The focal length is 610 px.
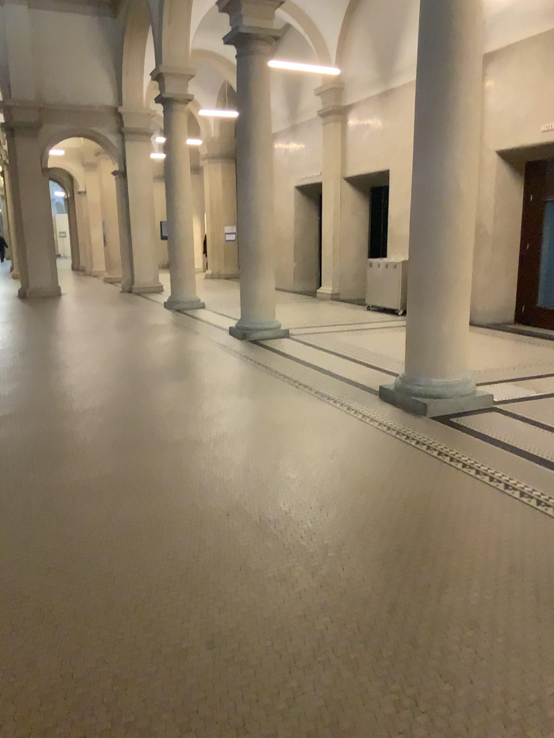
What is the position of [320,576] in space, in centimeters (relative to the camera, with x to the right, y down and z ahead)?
(20, 97, 276)

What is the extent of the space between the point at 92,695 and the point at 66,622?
1.46 feet

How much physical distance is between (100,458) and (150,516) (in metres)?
1.01

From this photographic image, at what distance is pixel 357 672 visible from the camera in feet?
7.11

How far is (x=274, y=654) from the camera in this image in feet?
7.41

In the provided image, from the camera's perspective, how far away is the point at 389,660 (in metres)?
2.22

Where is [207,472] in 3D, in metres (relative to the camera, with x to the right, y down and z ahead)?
(-0.44, 0.73, 3.99)

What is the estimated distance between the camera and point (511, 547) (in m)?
2.99

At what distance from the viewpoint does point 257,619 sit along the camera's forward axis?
8.06ft

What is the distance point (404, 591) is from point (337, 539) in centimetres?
53

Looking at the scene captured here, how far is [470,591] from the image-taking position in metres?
2.64

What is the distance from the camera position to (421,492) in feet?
11.9

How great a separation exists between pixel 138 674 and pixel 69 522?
1.31 m

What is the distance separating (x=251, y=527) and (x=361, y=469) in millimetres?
1037

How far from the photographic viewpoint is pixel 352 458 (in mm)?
4199

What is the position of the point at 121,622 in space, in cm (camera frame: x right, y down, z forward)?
(-62, 105, 244)

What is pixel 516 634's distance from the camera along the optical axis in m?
2.37
